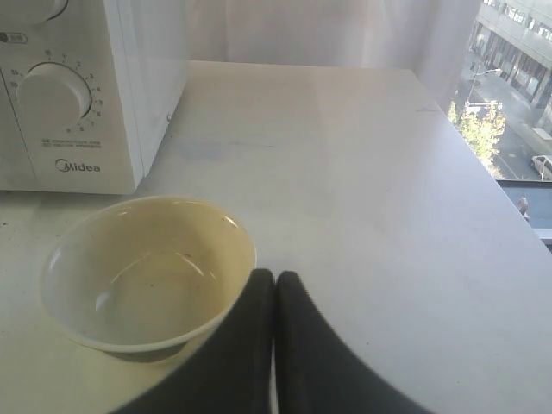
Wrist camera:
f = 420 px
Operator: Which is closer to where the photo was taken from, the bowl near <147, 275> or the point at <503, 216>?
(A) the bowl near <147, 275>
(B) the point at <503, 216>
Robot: A
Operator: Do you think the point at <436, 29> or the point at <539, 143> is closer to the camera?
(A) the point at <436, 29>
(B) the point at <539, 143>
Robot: A
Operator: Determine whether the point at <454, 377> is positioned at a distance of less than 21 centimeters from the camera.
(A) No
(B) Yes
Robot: A
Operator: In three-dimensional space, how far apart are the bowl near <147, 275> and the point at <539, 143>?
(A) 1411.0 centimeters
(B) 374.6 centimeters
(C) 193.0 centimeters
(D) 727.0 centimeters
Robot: C
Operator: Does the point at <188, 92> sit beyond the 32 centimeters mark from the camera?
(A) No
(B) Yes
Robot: B
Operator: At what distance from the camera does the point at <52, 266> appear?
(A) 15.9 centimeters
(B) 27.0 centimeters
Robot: B
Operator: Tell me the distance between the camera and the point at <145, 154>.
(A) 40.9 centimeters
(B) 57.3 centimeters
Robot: A
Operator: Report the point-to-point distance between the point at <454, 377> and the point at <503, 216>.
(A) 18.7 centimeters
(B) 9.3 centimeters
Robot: A
